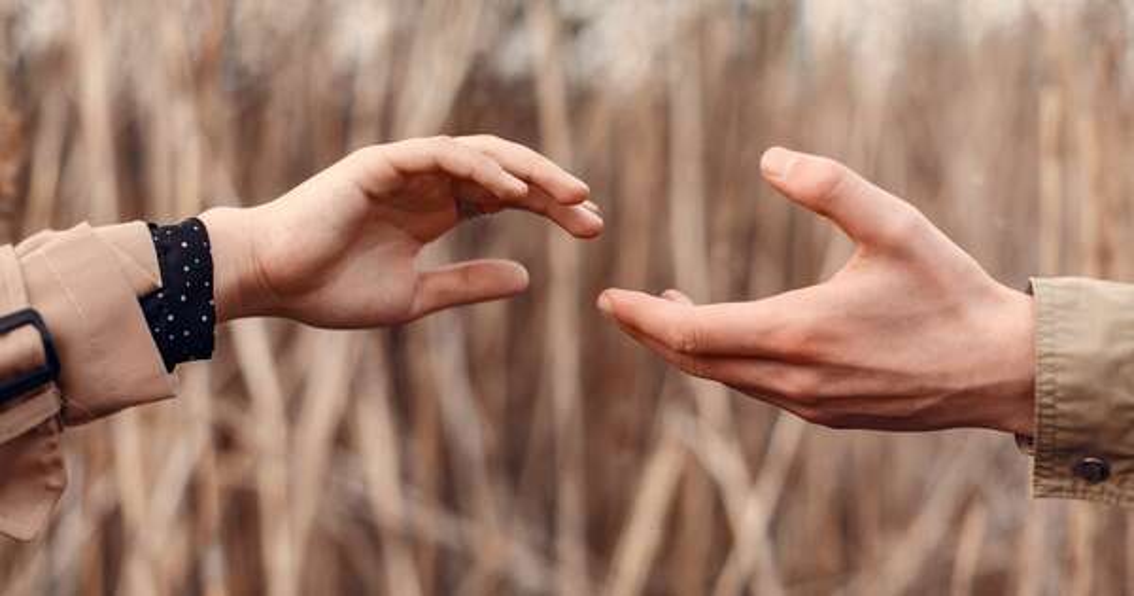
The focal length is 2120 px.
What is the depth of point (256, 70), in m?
1.358
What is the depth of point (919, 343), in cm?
96.1
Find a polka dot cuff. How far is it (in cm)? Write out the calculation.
Location: (182, 294)
Edge pixels: (182, 222), (182, 362)
Size in pixels = 362 - 222 = 140 px
Actual size ≈ 6.6 cm
Distance = focal length * actual size / size in pixels = 2120 * 6.6 / 140 = 99.9 cm
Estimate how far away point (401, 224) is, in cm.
104.3
